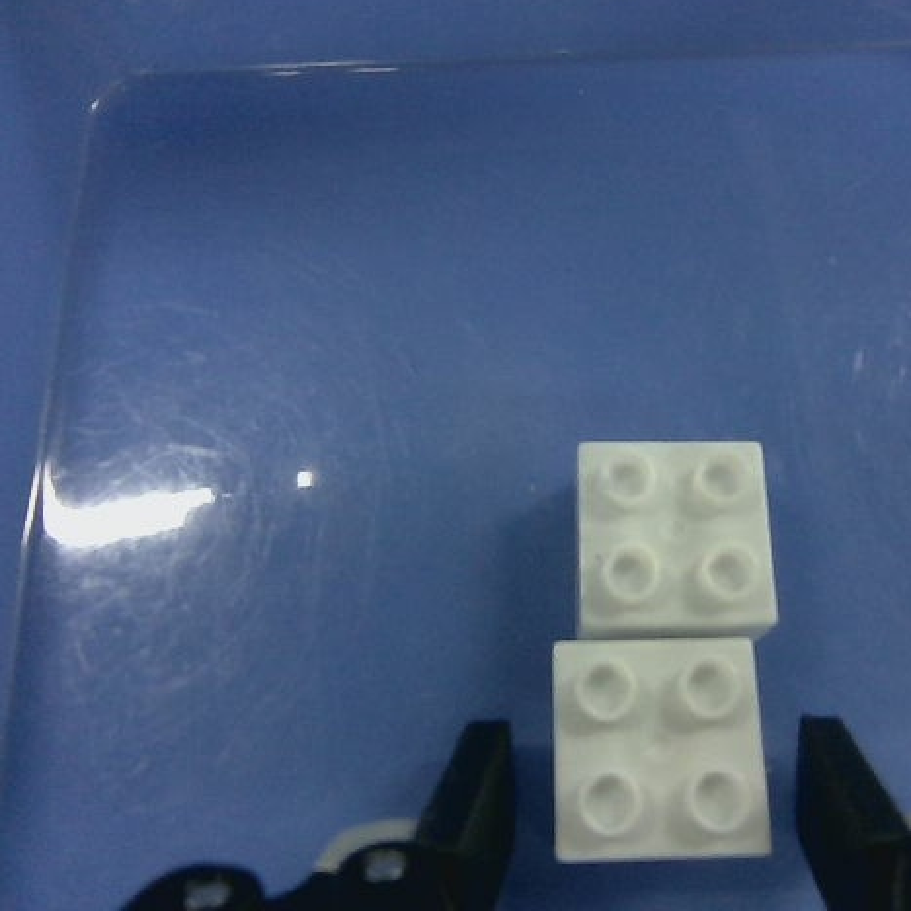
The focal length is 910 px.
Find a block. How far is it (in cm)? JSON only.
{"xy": [658, 716], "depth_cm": 13.9}
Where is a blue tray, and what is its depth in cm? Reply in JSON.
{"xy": [318, 252], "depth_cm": 19.2}
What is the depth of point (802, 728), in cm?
15.1
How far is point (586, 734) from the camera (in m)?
0.138
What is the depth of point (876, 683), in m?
0.162
